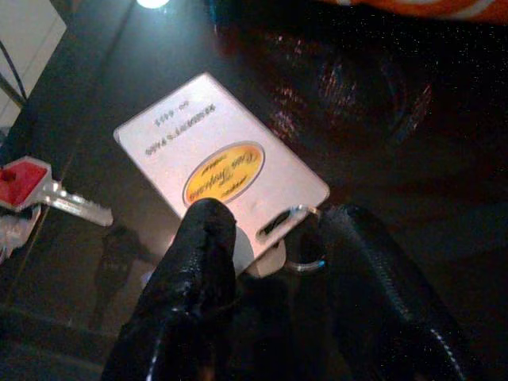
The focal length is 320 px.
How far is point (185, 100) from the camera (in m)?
0.173
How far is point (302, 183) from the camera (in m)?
0.133
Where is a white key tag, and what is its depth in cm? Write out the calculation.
Pixel: (215, 163)
Opposite edges: (174, 210), (261, 123)
Size in pixels = sqrt((261 - 174)**2 + (210 - 123)**2) = 123 px
Real size ~ 5.9 cm
Distance = focal length * real size / size in pixels = 320 * 5.9 / 123 = 15.3 cm
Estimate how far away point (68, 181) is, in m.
0.165
